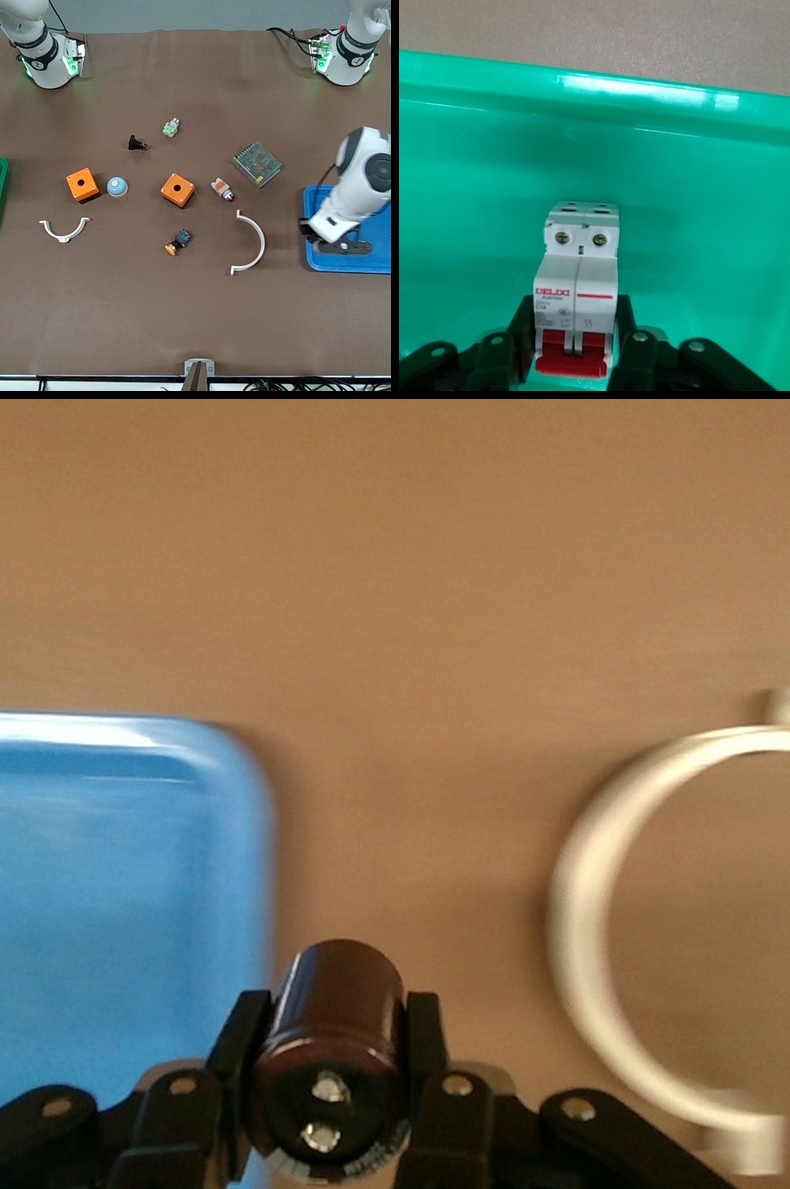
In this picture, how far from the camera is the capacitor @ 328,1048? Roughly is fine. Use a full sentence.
The range from the camera to the capacitor @ 328,1048 is 5 inches.

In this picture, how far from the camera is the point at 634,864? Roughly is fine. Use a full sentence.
The range from the camera to the point at 634,864 is 11 inches.

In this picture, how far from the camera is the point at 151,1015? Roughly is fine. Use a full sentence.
The range from the camera to the point at 151,1015 is 11 inches.

